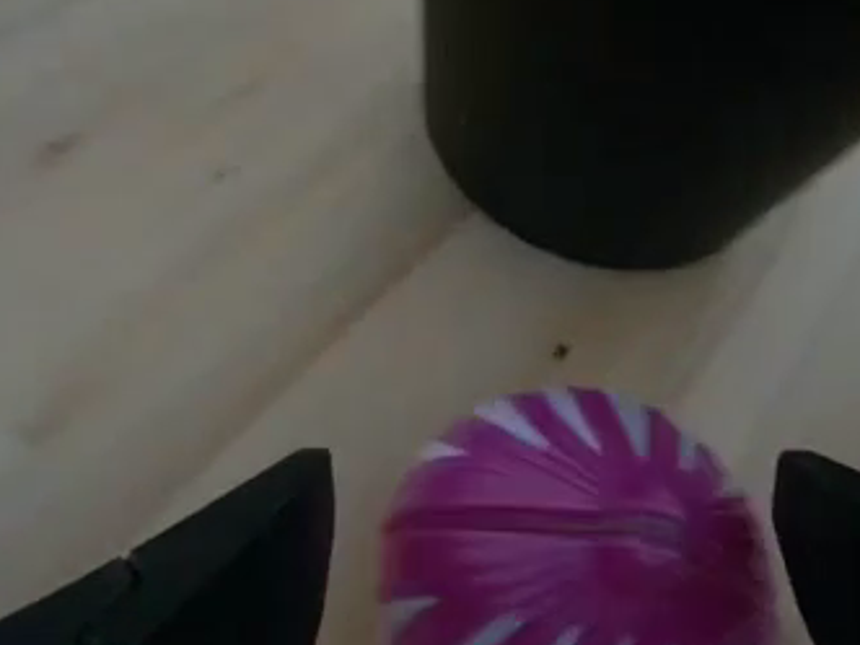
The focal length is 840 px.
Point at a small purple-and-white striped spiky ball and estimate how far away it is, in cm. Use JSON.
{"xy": [578, 589], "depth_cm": 9.7}
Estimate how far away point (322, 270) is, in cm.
15.8
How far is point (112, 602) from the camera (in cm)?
6.6
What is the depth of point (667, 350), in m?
0.167
